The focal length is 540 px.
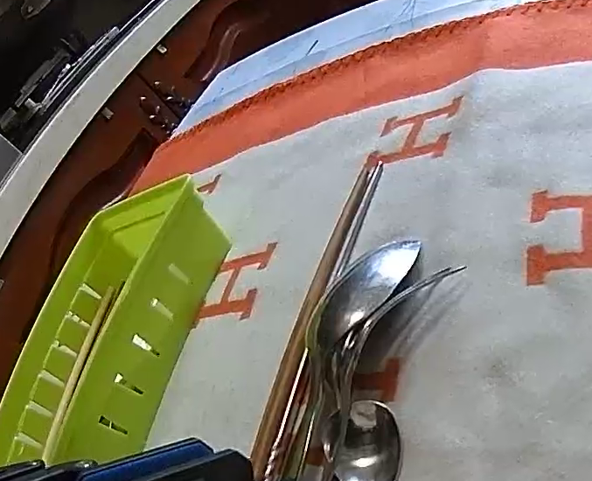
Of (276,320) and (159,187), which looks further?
(159,187)

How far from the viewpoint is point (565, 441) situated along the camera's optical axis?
0.124m

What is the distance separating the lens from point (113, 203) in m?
0.628

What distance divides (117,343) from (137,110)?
493 mm

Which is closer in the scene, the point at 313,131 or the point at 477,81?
the point at 477,81

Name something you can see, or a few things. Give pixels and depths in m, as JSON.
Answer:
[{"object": "small spoon", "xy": [372, 451], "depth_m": 0.155}]

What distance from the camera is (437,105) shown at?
271 mm

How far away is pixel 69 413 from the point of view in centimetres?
21.2

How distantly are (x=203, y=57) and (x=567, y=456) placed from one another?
0.757m

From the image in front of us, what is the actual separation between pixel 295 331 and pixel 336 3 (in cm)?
87.1

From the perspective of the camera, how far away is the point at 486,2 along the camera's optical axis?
0.346 m

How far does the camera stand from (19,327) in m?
0.505

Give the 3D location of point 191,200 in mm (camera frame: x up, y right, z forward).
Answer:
(23, -55, 279)

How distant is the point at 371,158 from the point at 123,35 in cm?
59.8

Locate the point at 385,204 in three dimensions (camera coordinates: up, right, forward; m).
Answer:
(0.017, 0.039, 0.241)

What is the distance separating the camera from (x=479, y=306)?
0.567 feet

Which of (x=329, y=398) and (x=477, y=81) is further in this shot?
(x=477, y=81)

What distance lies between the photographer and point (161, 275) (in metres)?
0.262
